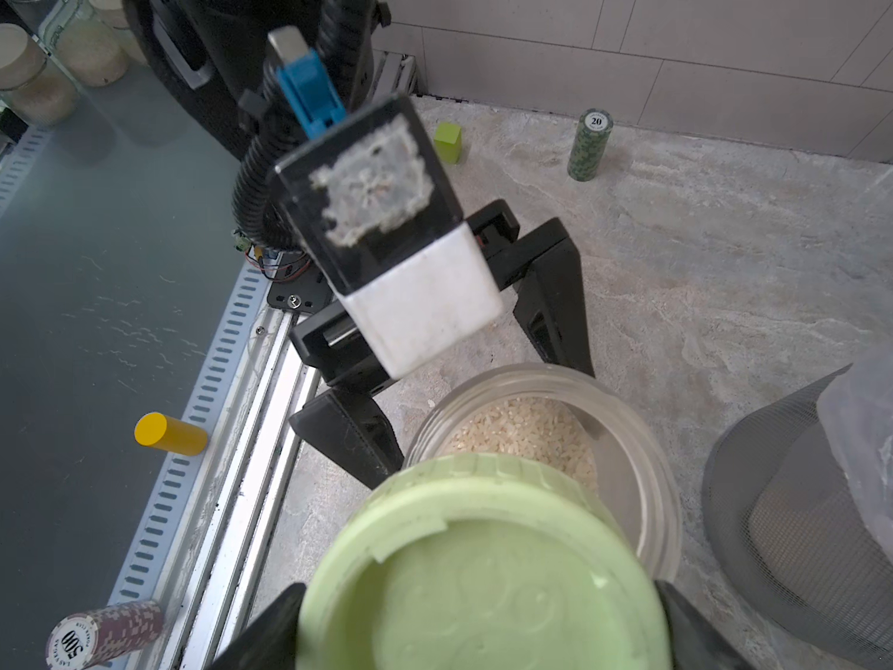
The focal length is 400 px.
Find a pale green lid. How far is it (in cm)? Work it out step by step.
Pixel: (548, 607)
Endpoints: (312, 580), (650, 580)
Size in the image = 650 - 312 = 338 px
Physical size ≈ 6.9 cm
Distance from the camera = focal length · physical size / size in the image = 400 · 6.9 / 338 = 8.2 cm
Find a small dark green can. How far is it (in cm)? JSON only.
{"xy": [595, 124], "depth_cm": 48.4}
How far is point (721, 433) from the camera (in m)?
0.43
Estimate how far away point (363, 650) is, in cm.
9.0
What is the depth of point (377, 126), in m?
0.08
